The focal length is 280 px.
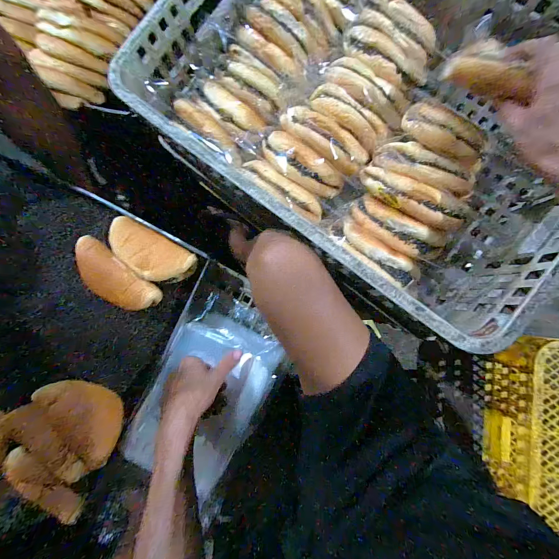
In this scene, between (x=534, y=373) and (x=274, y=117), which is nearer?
(x=274, y=117)

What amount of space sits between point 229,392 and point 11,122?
0.570 meters

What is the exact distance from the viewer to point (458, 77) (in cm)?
35.5

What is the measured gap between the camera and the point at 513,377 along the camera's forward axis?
56.9 centimetres

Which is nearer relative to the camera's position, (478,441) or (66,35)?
(66,35)

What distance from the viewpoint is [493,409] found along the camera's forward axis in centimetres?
62.0

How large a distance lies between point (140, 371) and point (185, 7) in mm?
562

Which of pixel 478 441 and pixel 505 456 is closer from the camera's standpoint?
pixel 505 456

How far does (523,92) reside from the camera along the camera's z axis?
31.1cm

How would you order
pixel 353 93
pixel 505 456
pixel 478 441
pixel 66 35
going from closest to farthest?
1. pixel 353 93
2. pixel 66 35
3. pixel 505 456
4. pixel 478 441

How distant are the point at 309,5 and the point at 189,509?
2.281ft

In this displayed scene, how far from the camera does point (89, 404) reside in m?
0.443

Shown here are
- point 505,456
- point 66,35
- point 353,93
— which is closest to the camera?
point 353,93

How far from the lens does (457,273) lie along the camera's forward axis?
435 millimetres

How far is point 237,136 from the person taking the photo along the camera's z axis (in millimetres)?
445

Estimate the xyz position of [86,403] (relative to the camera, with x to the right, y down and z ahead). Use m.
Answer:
(-0.301, 0.193, 0.443)

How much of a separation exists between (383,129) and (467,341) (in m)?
0.315

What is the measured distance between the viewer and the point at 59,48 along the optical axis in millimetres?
503

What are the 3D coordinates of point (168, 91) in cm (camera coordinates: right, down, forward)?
(-18.1, -30.7, 45.4)

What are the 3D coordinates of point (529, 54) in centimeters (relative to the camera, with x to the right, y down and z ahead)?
(26.9, -24.2, 29.9)

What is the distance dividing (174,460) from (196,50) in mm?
586

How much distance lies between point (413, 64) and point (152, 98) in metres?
0.407

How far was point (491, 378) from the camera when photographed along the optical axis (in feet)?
2.080
